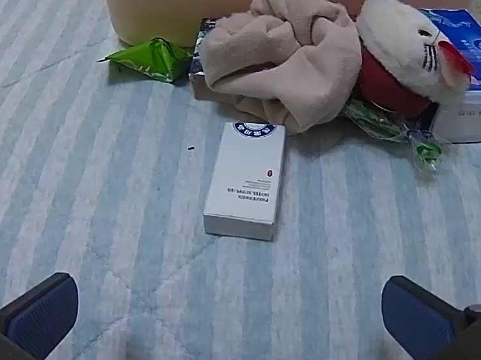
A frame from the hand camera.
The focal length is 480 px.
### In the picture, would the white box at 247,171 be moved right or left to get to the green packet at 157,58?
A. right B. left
B

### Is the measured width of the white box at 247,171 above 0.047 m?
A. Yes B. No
B

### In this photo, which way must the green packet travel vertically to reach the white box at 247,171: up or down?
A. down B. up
A

